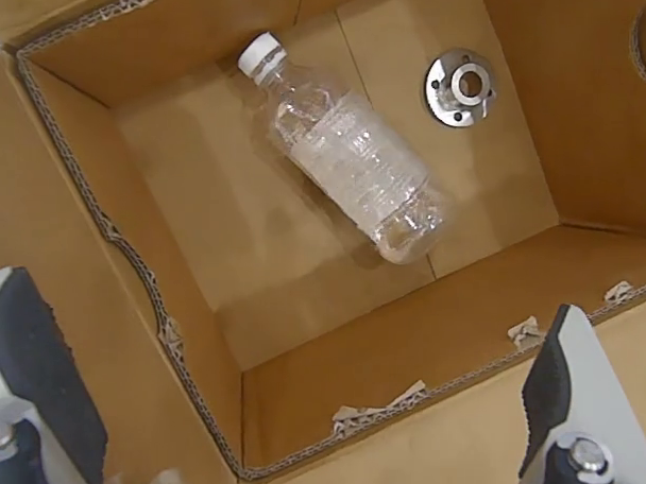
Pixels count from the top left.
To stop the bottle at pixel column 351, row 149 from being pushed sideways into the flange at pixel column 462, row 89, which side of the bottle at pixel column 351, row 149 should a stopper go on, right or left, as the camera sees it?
Right
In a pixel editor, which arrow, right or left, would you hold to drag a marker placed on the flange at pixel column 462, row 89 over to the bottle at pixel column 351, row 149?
Left
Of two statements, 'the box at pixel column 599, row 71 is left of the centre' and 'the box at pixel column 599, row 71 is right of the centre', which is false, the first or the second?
The first
